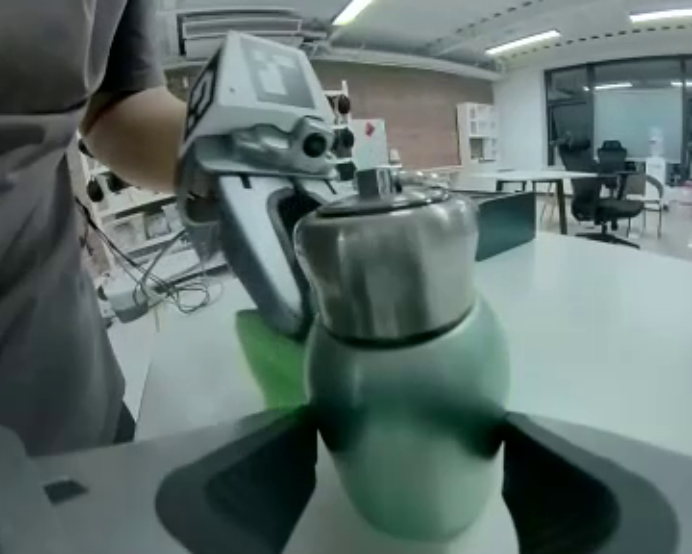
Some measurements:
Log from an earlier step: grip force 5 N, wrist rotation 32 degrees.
How far off is the point at (264, 245) from whoever took this picture (metres)? Digits only.
0.155
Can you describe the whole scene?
A green container with a silver-coloured top is held between two dark gripper fingers in the foreground, and a person in grey stands on the left beside a second handheld device with a printed marker on it. A white table stretches behind them, with something green lying on it. Farther back is a bright room with shelves, cables, another table, office chairs and ceiling lights.
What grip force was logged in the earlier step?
The logged grip force was 5 N.
how far away is the point at (264, 245) from the pale green drink bottle seen at (408, 393)
Answer in metres. Digits only.
0.116
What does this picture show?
A gripper holds a pale green bottle with a metallic top above a white table, while a person stands close by with another gripper-like device.
How far does the camera sit from the pale green drink bottle seen at (408, 393) (metres)? Digits only.
0.064
I'd like the distance from the camera to the point at (571, 168). Answer in metres. Digits only.
1.899
